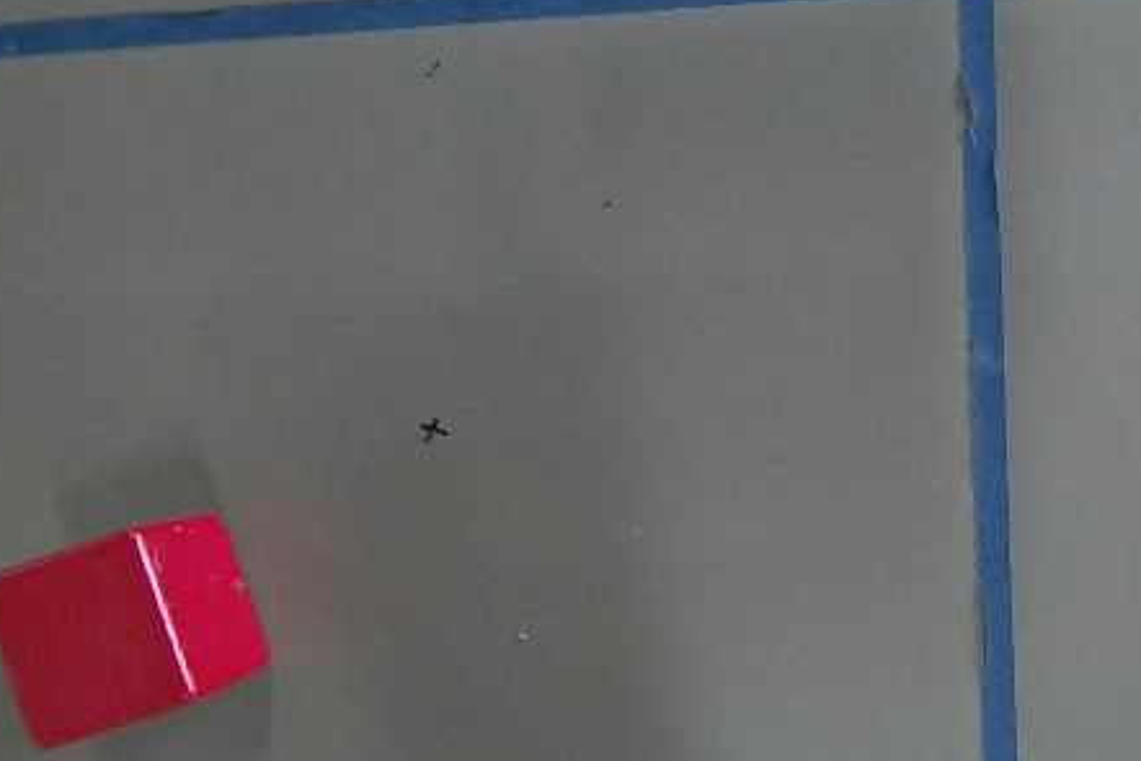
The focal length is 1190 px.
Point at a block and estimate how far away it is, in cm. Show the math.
Location: (122, 628)
Opposite edges: (95, 540), (153, 713)
Size in pixels = √((153 − 95)² + (713 − 540)²) = 182 px
Actual size ≈ 4.9 cm
Distance from the camera = focal length × actual size / size in pixels = 1190 × 4.9 / 182 = 32.0 cm
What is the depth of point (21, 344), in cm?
36.6
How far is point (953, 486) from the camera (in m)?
0.35
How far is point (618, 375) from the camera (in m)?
0.36
